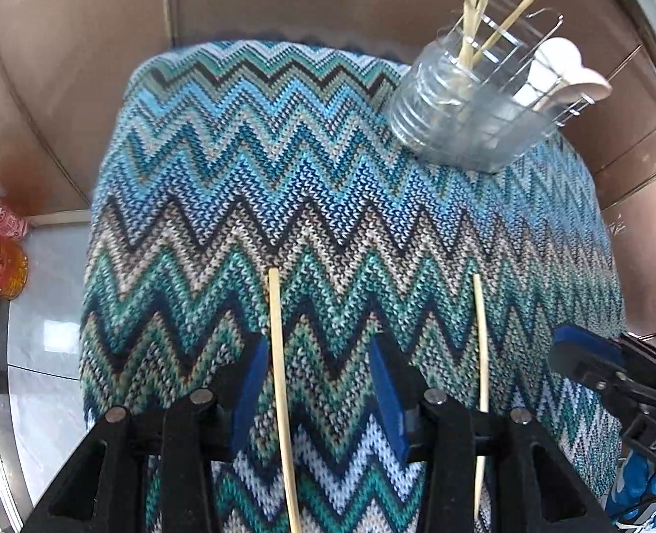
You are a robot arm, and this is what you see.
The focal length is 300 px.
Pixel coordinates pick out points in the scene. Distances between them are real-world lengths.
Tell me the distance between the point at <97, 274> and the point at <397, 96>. 26.3 centimeters
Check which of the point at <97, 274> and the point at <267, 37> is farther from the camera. The point at <267, 37>
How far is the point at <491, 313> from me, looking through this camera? 21.7 centimeters
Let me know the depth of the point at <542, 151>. 31.7 centimeters
